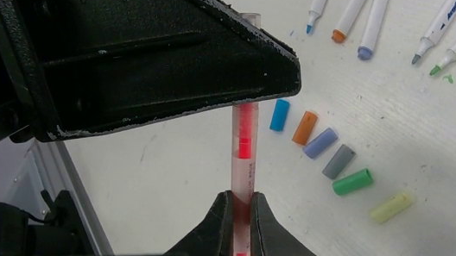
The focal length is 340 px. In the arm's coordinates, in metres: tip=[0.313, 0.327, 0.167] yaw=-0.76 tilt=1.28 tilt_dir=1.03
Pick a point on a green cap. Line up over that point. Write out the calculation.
Green cap: pixel (361, 179)
Where the gripper would land: (359, 218)
Error right in the image ≈ 0.008 m
Error up in the image ≈ 0.028 m
Image right, in the arm's axes = (cos(yaw), sin(yaw)) = (cos(-0.76), sin(-0.76)) = (0.725, -0.689)
Image up, in the arm's axes = (-sin(yaw), cos(yaw)) = (0.689, 0.725)
Move = error right × image right + error up × image up = 0.008 × (0.725, -0.689) + 0.028 × (0.689, 0.725) = (0.025, 0.015) m
Goal = tip + move = (0.313, 0.327) + (0.025, 0.015) = (0.338, 0.342) m
Distance to move = √(0.025² + 0.015²) = 0.029 m
Lined up already (within 0.02 m)? 0.029 ≥ 0.02, so no
